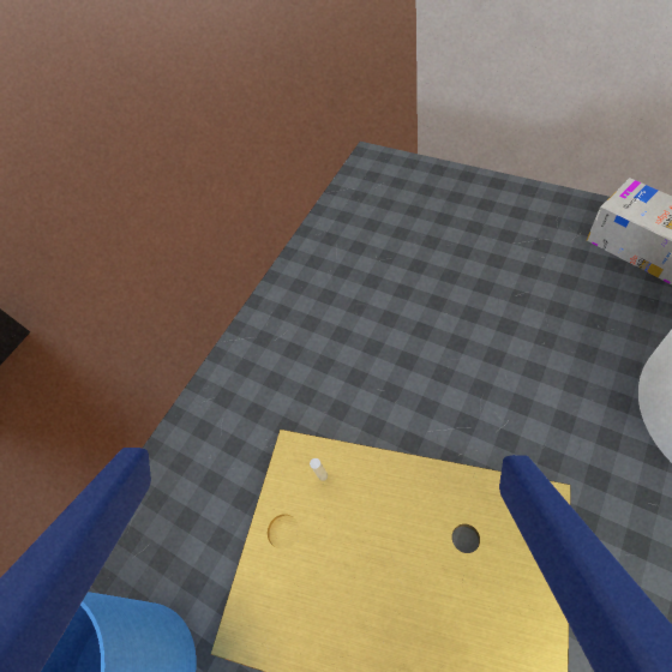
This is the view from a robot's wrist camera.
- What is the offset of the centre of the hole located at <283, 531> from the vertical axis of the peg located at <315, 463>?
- About 4.2 cm
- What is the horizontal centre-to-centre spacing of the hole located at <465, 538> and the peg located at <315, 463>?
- About 9.5 cm
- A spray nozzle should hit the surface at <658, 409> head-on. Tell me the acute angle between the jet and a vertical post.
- About 89°
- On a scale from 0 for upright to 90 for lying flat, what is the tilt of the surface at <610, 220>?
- About 0°
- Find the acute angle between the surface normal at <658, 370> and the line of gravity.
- About 89°
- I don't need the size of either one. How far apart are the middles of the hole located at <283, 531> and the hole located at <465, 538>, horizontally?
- About 11.1 cm
